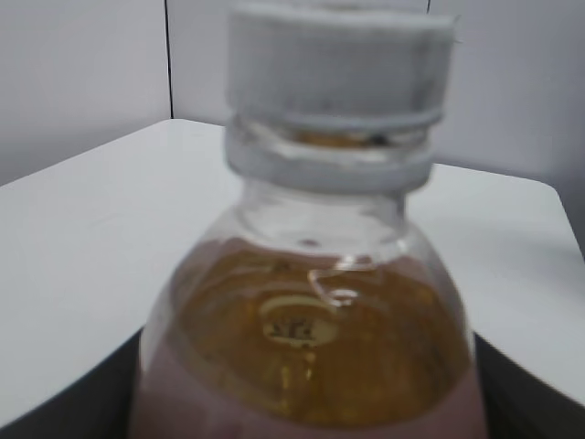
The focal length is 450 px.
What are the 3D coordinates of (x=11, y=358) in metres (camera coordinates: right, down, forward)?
(-0.167, 0.091, 0.270)

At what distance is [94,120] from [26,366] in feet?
1.30

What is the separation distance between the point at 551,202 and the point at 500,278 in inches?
7.28

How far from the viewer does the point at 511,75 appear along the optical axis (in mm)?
521

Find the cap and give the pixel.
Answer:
(339, 64)

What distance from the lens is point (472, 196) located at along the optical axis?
506 millimetres

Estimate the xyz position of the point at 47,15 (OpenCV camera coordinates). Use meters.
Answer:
(-0.270, -0.208, 0.499)

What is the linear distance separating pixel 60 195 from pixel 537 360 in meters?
0.43

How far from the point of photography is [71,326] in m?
0.29

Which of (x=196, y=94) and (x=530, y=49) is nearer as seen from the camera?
(x=530, y=49)

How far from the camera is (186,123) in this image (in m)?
0.66

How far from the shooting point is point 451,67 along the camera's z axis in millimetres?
542

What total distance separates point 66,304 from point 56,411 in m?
0.27

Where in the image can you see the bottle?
(311,347)

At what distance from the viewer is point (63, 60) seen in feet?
1.74

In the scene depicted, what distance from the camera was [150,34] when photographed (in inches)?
24.58

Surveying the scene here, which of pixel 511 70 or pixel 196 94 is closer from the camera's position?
pixel 511 70

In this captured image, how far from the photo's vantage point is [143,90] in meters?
0.64

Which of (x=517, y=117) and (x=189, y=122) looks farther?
(x=189, y=122)
